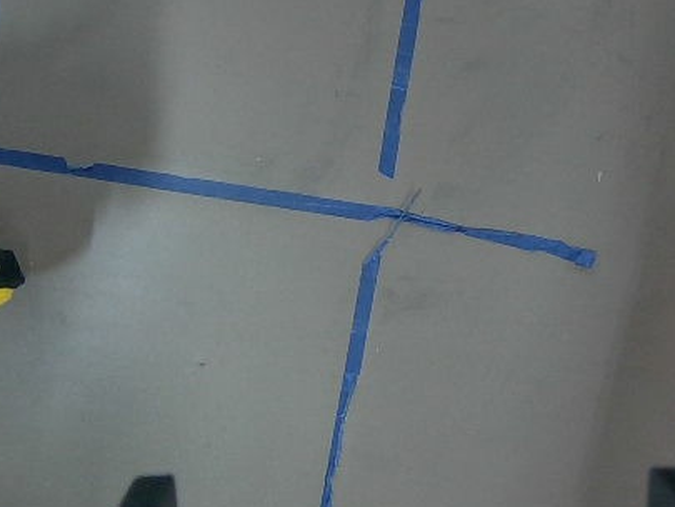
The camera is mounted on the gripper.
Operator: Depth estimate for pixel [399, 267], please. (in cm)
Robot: 46.7 centimetres
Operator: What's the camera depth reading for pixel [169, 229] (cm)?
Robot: 46.2 centimetres
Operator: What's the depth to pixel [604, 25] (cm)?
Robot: 44.4 centimetres
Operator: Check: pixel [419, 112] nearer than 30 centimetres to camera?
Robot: no
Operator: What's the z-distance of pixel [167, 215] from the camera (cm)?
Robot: 46.0 centimetres
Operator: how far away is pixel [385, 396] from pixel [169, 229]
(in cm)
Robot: 16.6 centimetres
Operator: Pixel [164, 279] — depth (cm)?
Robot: 46.7 centimetres
